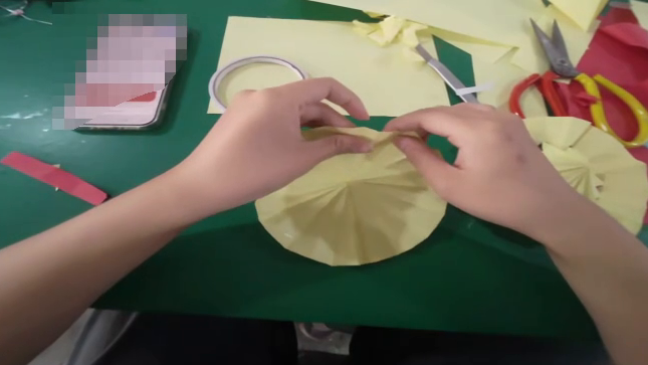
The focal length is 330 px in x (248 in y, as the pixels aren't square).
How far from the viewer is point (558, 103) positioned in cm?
27.6

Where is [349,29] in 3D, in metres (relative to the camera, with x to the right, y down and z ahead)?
(0.025, -0.201, 0.292)

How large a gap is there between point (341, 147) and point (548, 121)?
0.629ft

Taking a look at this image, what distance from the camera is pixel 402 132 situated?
0.197m

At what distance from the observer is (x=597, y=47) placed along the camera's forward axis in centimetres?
30.5

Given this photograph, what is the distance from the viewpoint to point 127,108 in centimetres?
25.3

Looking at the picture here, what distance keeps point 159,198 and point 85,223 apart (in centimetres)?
3.8

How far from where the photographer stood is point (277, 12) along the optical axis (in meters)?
0.296

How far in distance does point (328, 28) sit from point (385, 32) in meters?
0.058

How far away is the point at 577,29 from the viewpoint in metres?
0.308

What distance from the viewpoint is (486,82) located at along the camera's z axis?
28.8cm

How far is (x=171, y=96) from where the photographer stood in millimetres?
267

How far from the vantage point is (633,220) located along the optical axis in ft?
0.777

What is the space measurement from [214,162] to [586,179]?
254 mm

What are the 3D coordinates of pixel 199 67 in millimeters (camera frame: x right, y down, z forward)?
(-114, -137, 277)

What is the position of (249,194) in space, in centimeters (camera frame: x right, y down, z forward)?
(-3.5, 0.7, 16.1)
